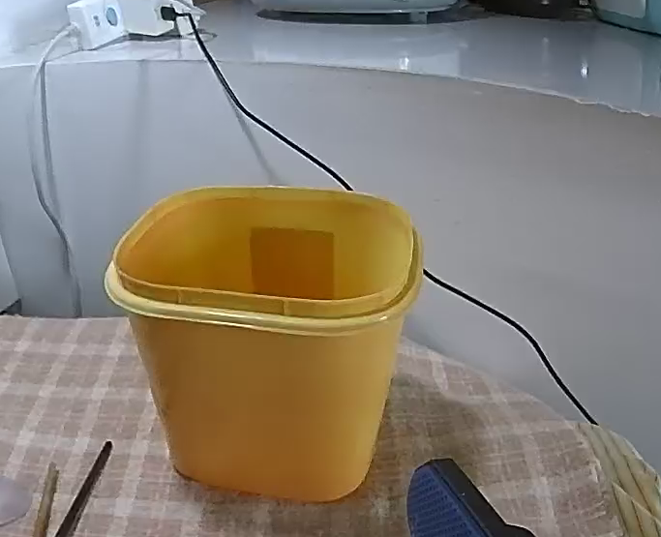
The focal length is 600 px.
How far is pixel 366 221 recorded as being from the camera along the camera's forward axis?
0.323 metres

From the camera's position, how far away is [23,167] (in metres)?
0.585

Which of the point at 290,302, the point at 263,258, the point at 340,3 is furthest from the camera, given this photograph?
the point at 340,3

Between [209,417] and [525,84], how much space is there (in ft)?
0.966

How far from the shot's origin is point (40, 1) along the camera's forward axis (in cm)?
62.3

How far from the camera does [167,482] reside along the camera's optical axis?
1.042 feet

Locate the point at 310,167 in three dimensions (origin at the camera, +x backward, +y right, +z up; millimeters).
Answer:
(-465, -14, 78)

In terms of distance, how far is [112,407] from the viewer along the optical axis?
1.202ft

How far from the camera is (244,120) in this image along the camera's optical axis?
18.28 inches

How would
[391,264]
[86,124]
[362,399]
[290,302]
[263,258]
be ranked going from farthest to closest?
[86,124]
[263,258]
[391,264]
[362,399]
[290,302]

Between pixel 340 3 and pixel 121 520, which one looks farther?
pixel 340 3

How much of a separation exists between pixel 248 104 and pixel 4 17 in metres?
0.373

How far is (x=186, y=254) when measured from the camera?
0.325 meters

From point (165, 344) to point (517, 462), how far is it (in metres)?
0.218

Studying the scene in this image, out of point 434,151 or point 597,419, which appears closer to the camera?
point 434,151

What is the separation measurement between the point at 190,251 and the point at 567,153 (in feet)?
0.844

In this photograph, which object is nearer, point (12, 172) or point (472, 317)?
point (472, 317)

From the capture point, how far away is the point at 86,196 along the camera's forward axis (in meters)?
0.573

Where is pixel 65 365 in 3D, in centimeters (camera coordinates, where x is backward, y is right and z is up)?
(-39.9, -19.1, -7.1)

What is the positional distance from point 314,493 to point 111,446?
0.424 feet

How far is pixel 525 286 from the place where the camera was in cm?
43.4

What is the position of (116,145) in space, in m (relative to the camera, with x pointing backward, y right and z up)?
(-0.525, -0.197, 0.118)

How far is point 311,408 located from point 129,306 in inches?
3.71
